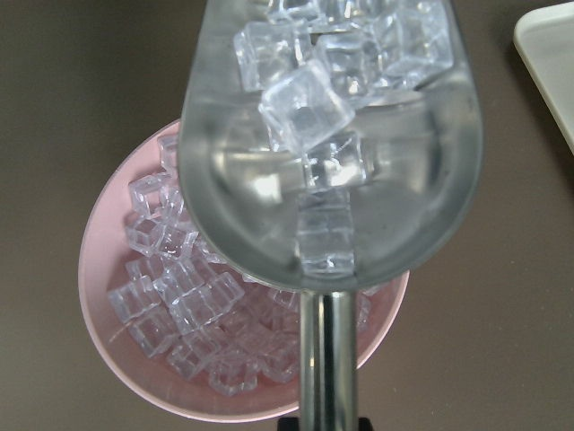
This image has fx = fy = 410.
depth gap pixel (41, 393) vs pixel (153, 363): 6.6cm
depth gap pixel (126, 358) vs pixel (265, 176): 10.0cm
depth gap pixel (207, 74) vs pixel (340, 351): 2.5cm
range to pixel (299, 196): 13.3cm
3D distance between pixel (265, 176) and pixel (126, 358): 16.2cm
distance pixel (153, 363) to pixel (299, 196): 17.3cm
